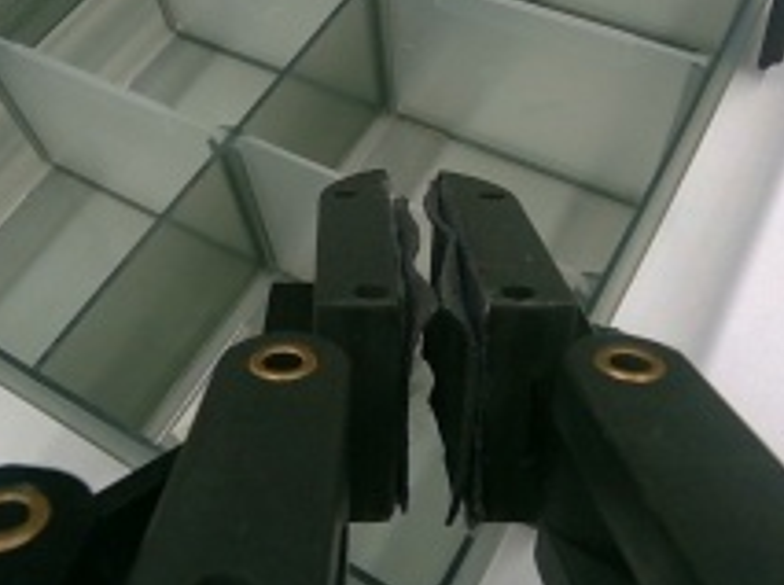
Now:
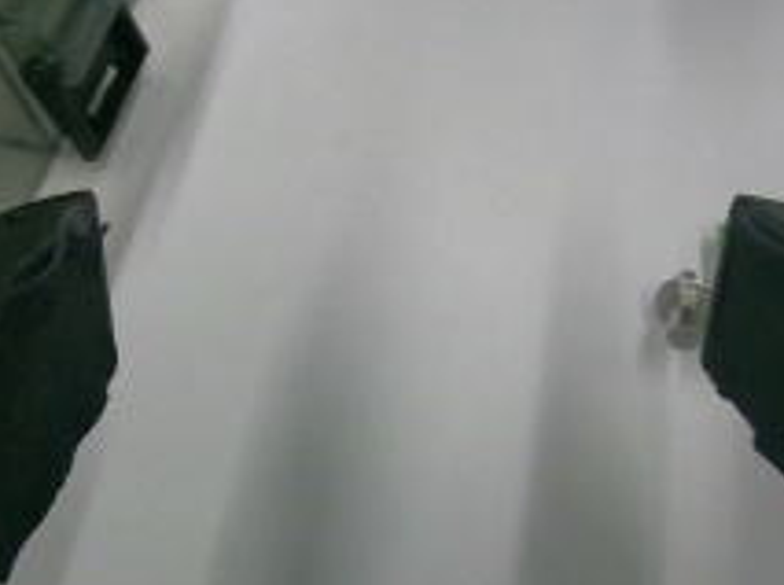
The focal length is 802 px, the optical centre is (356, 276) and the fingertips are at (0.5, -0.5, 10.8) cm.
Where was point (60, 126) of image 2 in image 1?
[770, 32]
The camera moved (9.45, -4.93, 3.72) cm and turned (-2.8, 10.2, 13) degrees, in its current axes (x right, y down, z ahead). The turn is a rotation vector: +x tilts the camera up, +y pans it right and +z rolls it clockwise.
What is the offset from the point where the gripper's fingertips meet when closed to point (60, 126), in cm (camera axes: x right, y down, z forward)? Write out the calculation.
Match in image 1: (770, 32)
Lens distortion: small
Without the rotation = (770, 32) rotated by (2.8, -10.2, -13) degrees = (545, -62)
Shift in x = 545 - 60 = 485 px
Pixels from centre = 545 - 356 = 189 px
Depth = (focal length * move right - pixels from centre * move ahead) / shift = (802 * 9.45 - 189 * 3.72) / 485 = (7578.9 - 703.08) / 485 = 6875.82 / 485 = 14.2 cm
Right of the camera = (x - centre x) * depth / focal length = (60 - 356) * 14.2 / 802 = -5.2 cm
Down from the camera = (y - centre y) * depth / focal length = (126 - 276) * 14.2 / 802 = -2.7 cm
Offset = (right, down, depth) - fingertips = (-5.2, -2.7, 14.2) - (0.5, -0.5, 10.8) = (-5.7, -2.2, 3.4) cm
Between the fingers? no
